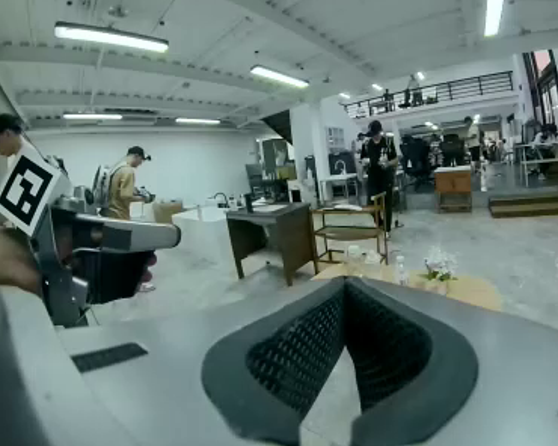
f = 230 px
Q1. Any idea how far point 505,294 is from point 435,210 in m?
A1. 2.68 meters.

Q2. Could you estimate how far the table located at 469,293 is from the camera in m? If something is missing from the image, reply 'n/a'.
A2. 0.81 meters.

